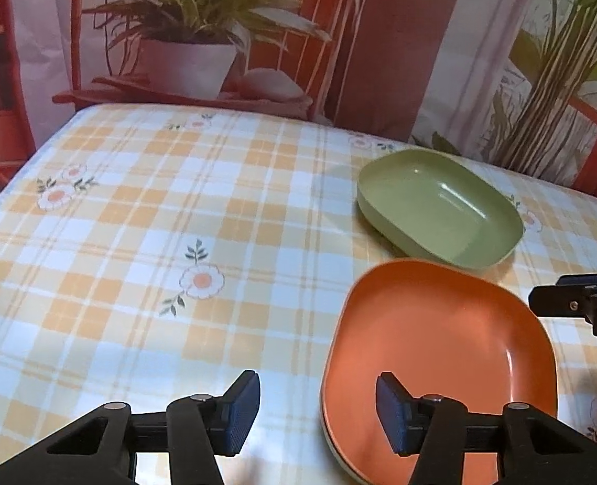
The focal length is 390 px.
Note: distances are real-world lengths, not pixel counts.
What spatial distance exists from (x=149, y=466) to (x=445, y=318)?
20.3 cm

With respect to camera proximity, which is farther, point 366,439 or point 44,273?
point 44,273

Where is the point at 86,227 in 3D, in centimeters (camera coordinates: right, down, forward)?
(-17.8, -1.7, 29.5)

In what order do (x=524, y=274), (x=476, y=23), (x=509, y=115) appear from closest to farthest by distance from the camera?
1. (x=524, y=274)
2. (x=476, y=23)
3. (x=509, y=115)

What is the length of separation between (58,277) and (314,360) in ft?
0.656

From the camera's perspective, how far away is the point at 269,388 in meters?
0.221

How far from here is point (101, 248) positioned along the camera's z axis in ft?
0.922

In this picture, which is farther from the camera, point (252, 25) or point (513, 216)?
point (252, 25)

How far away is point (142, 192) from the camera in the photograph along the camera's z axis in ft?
1.091

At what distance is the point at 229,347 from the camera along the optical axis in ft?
0.780

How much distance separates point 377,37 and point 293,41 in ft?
0.355

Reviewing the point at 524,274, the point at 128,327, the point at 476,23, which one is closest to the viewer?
the point at 128,327

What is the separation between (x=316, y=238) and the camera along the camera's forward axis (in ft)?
1.038

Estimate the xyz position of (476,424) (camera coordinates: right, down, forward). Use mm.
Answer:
(45, 45, 84)

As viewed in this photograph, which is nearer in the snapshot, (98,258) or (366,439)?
(366,439)

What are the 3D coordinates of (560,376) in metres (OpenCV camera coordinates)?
(0.208, 0.101, 0.246)

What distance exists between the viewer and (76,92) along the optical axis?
1.786ft

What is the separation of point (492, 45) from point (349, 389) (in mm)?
474

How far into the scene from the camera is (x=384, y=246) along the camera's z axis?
320mm

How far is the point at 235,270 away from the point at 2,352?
185 mm

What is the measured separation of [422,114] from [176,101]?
359 millimetres

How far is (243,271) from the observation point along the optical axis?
11.14 inches

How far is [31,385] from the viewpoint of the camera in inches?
7.68
